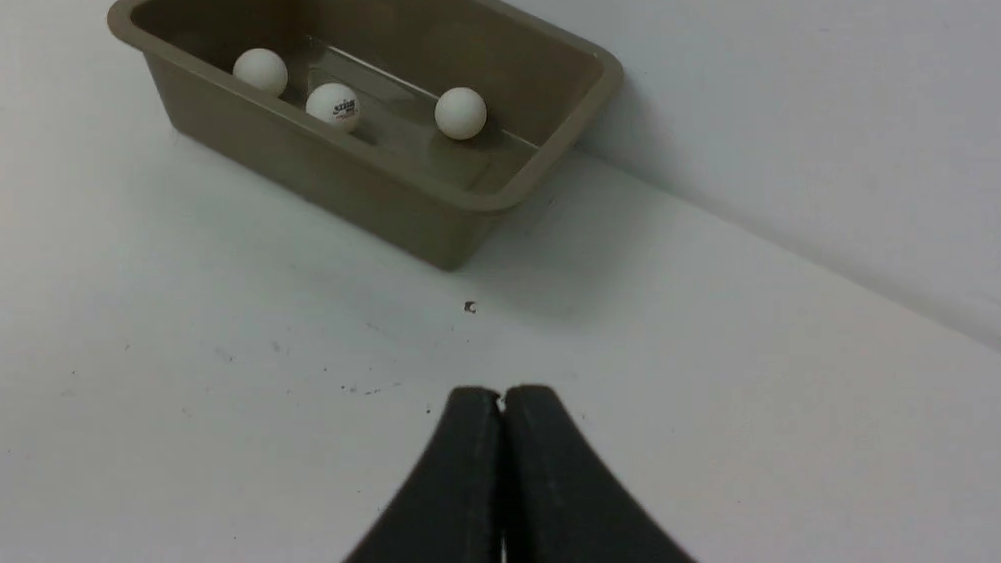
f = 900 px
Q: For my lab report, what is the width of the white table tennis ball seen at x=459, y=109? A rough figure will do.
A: Best guess: 4 centimeters.
